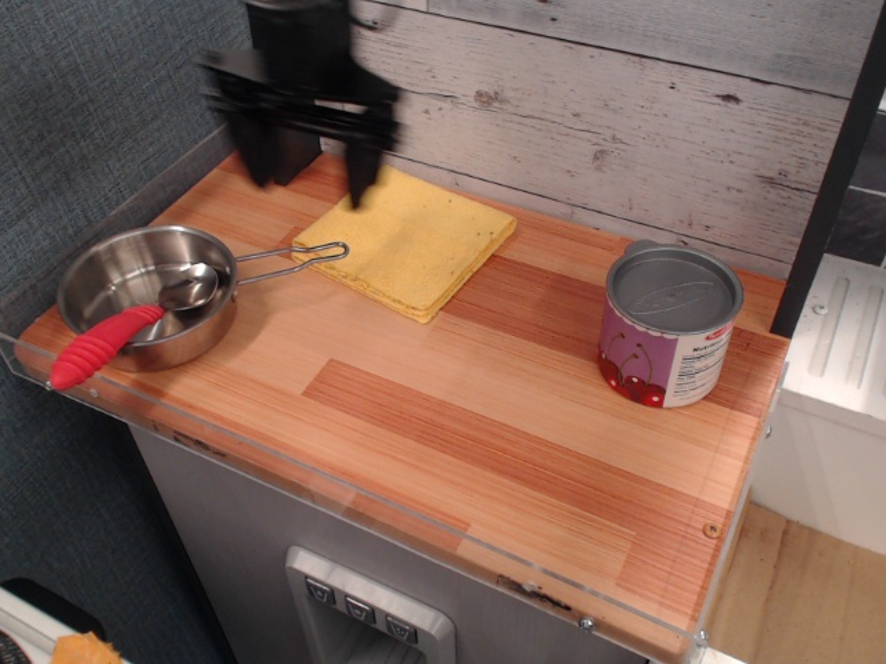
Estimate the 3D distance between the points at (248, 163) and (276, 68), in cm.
6.5
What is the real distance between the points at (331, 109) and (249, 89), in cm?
4.4
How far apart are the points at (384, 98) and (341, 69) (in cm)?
3.1
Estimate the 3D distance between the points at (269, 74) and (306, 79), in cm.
1.9
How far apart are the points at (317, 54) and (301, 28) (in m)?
0.019
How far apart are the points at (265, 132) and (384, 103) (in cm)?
8.2
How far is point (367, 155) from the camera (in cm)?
39.7
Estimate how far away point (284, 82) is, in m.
0.383
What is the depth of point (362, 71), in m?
0.394
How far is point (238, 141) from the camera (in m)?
0.418
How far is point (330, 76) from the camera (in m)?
0.391
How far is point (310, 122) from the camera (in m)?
0.405
